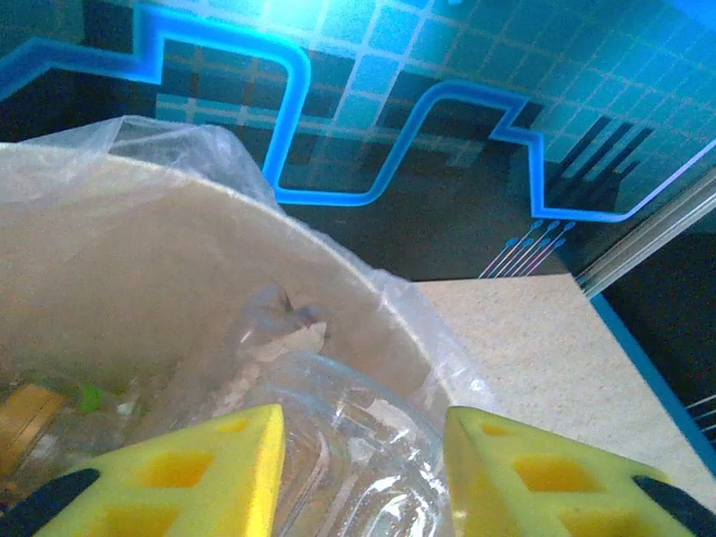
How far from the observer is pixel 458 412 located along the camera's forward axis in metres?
0.084

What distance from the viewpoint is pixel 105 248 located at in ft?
0.609

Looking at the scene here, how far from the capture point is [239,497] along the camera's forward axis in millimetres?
63

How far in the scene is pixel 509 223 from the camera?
58.9 centimetres

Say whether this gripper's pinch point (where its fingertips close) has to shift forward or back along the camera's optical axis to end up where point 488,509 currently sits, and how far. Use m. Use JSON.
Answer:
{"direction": "back", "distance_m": 0.028}

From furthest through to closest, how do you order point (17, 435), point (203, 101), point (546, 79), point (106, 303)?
point (546, 79)
point (203, 101)
point (106, 303)
point (17, 435)

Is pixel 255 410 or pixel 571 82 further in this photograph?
pixel 571 82

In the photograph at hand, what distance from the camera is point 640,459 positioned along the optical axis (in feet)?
1.923

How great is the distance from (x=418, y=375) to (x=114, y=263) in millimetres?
143

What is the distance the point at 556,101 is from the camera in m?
0.428

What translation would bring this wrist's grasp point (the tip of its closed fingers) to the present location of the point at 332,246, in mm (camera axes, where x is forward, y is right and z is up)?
(85, -12, 43)

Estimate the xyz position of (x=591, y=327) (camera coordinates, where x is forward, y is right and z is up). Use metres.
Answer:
(0.728, 0.393, -0.100)

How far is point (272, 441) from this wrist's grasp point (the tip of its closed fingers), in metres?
0.021

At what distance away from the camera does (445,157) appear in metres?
0.443

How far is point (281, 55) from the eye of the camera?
30.2cm

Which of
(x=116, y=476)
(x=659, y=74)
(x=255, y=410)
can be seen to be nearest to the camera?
(x=116, y=476)

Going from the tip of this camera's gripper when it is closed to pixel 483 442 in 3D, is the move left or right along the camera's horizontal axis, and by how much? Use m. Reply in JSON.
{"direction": "right", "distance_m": 0.020}

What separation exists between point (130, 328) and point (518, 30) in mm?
357

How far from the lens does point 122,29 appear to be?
25.7 centimetres

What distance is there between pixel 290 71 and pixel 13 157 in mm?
210

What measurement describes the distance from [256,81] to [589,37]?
29.0 centimetres

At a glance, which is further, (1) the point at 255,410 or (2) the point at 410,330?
(2) the point at 410,330

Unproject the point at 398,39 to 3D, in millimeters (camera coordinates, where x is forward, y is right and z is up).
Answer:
(322, 30, 170)

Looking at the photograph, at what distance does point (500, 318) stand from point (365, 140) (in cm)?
38.5

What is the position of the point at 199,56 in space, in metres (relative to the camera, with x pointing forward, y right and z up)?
(0.284, -0.104, 0.139)

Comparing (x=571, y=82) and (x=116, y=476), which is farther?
(x=571, y=82)

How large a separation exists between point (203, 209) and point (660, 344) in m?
0.816
